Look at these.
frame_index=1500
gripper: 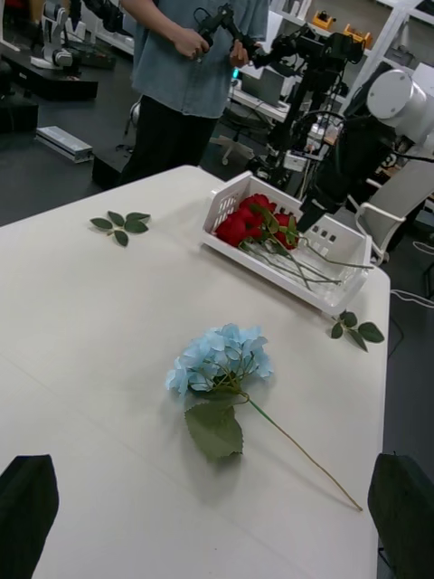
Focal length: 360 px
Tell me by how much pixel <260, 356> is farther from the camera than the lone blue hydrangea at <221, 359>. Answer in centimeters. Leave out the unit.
7.8
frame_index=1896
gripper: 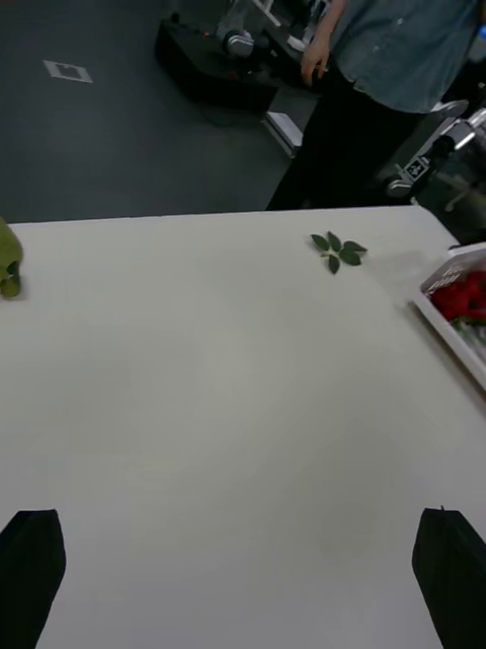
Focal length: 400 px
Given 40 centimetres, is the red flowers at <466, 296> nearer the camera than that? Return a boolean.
false
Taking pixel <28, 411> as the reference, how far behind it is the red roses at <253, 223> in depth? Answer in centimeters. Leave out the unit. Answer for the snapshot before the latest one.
43.1
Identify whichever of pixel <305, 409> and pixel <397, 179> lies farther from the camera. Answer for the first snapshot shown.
pixel <397, 179>
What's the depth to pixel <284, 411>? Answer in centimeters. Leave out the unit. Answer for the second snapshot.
51.1
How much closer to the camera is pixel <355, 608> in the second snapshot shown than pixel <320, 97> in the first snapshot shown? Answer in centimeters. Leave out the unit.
67.8
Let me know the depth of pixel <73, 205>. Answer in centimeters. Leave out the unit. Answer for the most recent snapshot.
157.5
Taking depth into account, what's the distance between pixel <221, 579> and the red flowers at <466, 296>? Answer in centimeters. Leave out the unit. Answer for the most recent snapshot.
65.8
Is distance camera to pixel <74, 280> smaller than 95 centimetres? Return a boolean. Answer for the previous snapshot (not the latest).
true
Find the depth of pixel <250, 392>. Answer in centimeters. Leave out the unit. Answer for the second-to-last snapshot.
53.0
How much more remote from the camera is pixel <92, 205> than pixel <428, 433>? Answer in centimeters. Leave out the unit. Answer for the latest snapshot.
101.9
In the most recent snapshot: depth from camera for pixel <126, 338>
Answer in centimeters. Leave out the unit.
47.5
